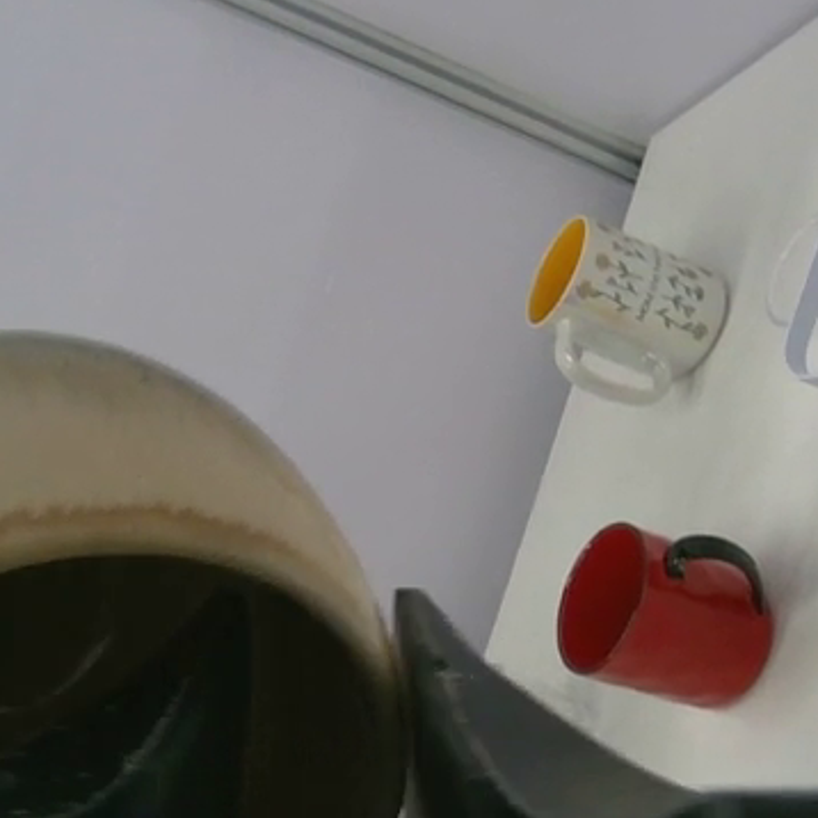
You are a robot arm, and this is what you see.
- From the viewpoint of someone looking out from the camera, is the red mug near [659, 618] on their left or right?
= right
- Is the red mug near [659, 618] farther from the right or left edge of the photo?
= left
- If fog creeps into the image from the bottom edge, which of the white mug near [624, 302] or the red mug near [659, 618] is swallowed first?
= the red mug
